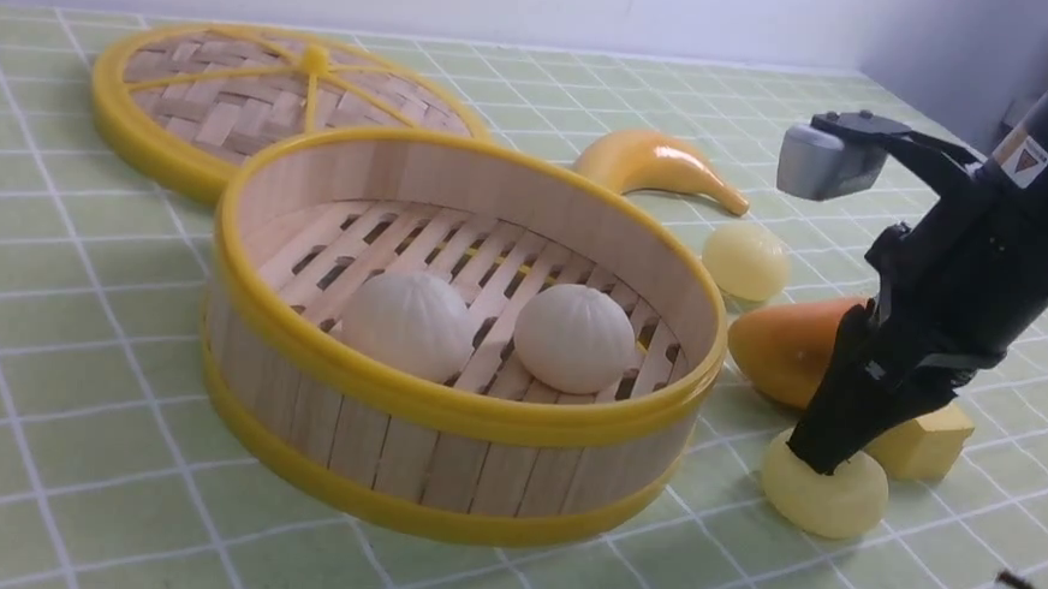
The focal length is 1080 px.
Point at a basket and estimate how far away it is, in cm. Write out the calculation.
Position in the image: (478, 459)
Opposite edges: (216, 258), (693, 423)
Span in the image = √((693 - 216)² + (423 - 258)²) = 505 px
Actual span ≈ 19.6 cm
Distance from the camera = focal length · actual span / span in the image = 1080 · 19.6 / 505 = 41.9 cm
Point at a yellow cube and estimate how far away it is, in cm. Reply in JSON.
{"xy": [917, 451], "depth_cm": 55.0}
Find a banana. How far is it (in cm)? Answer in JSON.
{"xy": [638, 159], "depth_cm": 69.1}
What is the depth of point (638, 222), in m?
0.53
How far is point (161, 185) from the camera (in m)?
0.54
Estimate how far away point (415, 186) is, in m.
0.54
